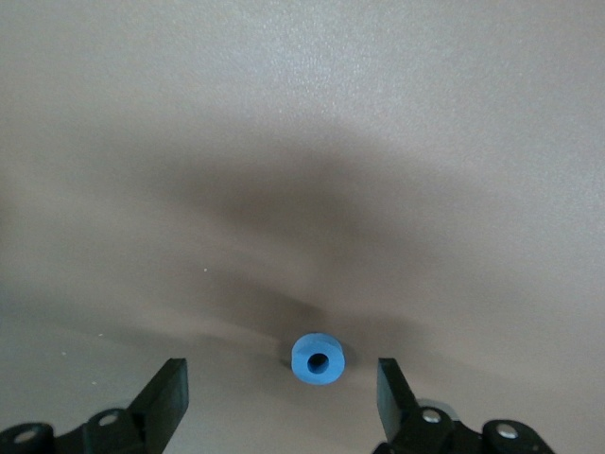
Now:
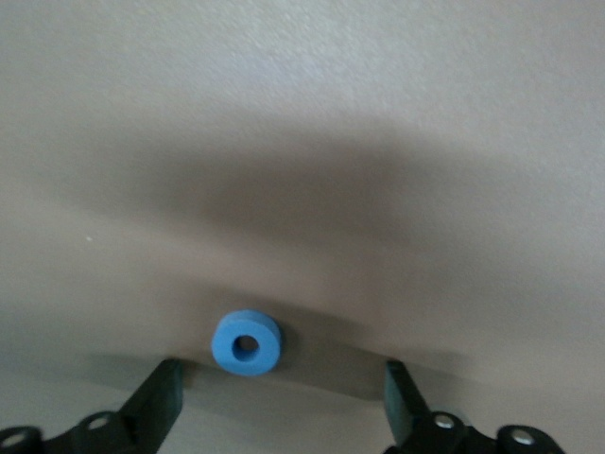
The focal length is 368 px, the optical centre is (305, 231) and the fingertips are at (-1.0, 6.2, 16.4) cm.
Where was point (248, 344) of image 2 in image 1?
[319, 359]
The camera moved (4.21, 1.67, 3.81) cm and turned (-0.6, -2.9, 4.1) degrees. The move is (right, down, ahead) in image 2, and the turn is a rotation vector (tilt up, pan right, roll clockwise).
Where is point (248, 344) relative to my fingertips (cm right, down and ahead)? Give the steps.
In image 1: (319, 359)
Lens distortion: small
Corrected for the turn = (319, 359) rotated by (0.6, 2.9, -4.1) degrees = (347, 353)
Disparity in x = 347 - 248 = 99 px
Pixels from centre = 347 - 305 = 42 px
Depth = (focal length * move right - pixels from centre * move ahead) / disparity = (368 * 4.21 - 42 * 3.81) / 99 = (1549.28 - 160.02) / 99 = 1389.26 / 99 = 14.0 cm
Right of the camera = (x - centre x) * depth / focal length = (248 - 305) * 14.0 / 368 = -2.2 cm
Down from the camera = (y - centre y) * depth / focal length = (344 - 231) * 14.0 / 368 = 4.3 cm
From the fingertips = (right, down, depth) - fingertips = (-2.2, 4.3, 14.0) - (-1.0, 6.2, 16.4) = (-1.2, -1.9, -2.4) cm
Would the fingertips close on that exact spot? no
